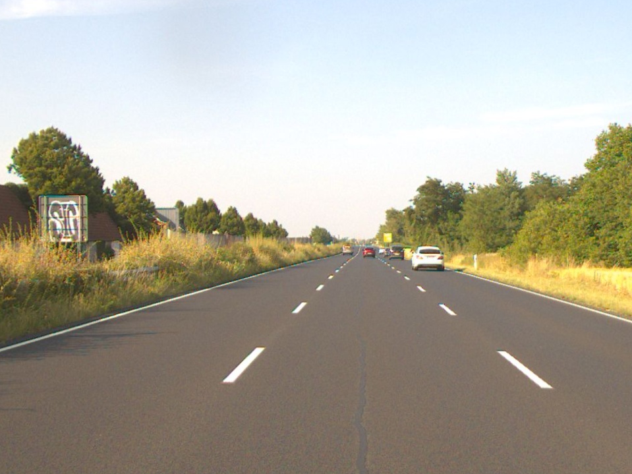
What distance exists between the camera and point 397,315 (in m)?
22.6

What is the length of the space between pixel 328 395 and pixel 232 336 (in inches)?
265

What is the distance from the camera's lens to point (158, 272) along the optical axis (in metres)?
34.0

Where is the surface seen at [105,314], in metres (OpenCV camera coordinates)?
(-4.47, 1.55, 22.91)

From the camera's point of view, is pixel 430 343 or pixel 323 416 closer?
pixel 323 416

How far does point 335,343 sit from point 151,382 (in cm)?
486

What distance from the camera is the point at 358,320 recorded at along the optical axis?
2098cm

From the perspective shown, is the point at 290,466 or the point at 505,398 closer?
the point at 290,466

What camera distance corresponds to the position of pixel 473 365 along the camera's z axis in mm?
13207

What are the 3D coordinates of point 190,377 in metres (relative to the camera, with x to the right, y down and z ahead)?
(-1.41, 1.51, 12.12)

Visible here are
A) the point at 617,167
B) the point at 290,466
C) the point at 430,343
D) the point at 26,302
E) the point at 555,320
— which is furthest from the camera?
the point at 617,167

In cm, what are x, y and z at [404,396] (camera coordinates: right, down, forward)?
(89, 152, 1064)

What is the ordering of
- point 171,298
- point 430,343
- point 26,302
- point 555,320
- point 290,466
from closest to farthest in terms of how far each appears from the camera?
point 290,466, point 430,343, point 26,302, point 555,320, point 171,298

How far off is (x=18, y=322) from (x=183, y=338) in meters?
2.93

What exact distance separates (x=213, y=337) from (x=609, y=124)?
6598 cm

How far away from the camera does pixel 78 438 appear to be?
837 cm

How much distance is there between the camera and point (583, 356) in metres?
14.6

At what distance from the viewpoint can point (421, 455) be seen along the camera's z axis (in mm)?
7626

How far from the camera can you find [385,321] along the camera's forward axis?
67.6 ft

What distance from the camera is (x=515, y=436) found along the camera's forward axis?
836cm

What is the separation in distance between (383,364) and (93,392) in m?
3.98

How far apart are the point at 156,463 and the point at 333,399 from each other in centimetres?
307

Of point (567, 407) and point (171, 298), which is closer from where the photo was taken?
point (567, 407)
